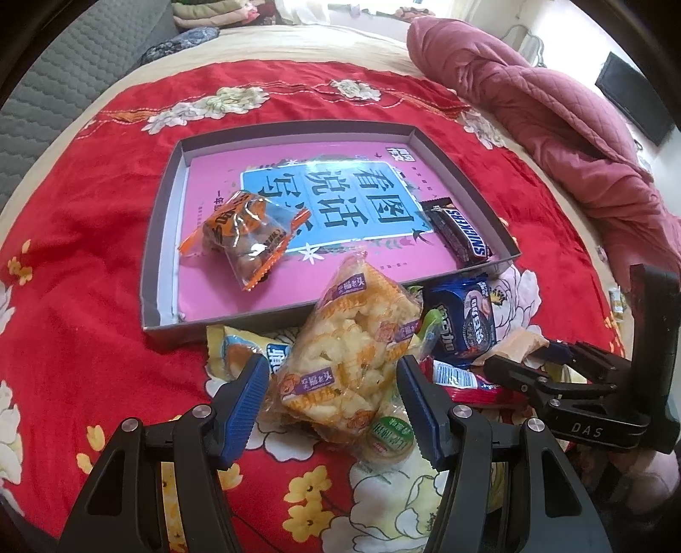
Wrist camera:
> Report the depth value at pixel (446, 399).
Approximately 3.2 inches.
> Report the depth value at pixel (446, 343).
Approximately 6.5 inches.
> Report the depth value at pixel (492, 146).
Approximately 15.7 inches.
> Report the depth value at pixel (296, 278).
Approximately 7.3 inches.
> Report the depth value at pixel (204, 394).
Approximately 5.4 inches.
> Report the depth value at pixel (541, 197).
Approximately 13.1 inches.
